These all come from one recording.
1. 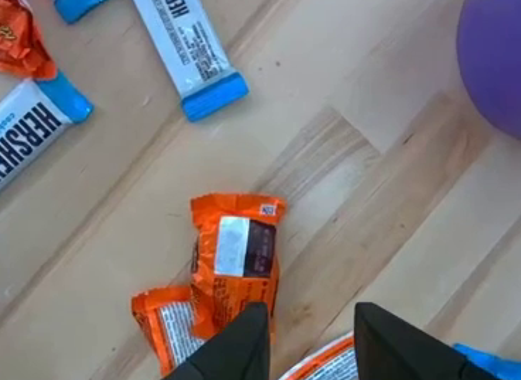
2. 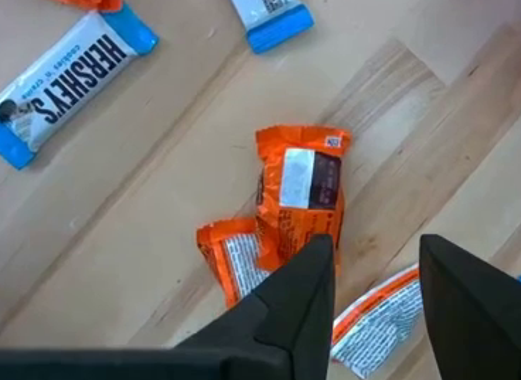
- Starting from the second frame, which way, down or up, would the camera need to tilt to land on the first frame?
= up
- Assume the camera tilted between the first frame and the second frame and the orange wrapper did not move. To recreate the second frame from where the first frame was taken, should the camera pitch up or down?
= down
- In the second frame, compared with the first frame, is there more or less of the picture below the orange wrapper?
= more
